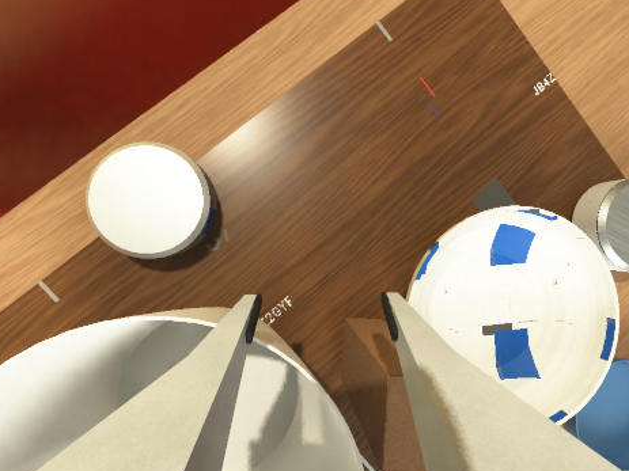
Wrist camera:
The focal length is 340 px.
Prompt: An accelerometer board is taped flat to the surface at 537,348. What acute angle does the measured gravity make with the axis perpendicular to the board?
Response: 29 deg.

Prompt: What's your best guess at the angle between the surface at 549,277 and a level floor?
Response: 32 deg.

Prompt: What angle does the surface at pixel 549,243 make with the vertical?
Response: 44 deg.

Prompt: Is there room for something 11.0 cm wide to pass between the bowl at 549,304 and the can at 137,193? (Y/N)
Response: Y.

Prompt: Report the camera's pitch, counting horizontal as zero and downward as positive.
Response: 84 deg.

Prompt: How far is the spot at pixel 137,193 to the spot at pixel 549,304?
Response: 36.0 cm.

